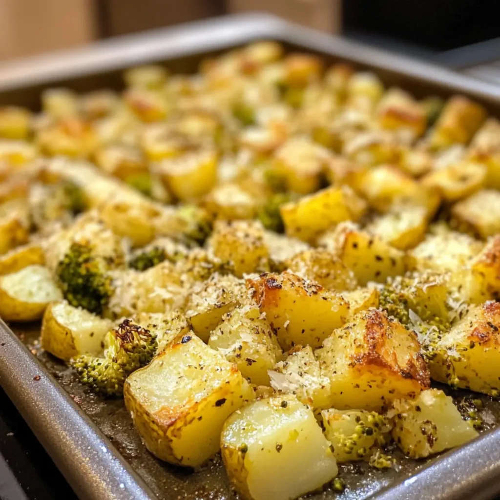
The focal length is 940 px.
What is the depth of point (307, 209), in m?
0.33
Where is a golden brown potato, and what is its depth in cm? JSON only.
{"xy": [184, 400], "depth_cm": 24.4}
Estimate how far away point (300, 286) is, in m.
0.27
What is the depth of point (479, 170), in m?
0.36
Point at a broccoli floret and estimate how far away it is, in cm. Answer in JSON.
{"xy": [117, 359], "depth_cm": 27.0}
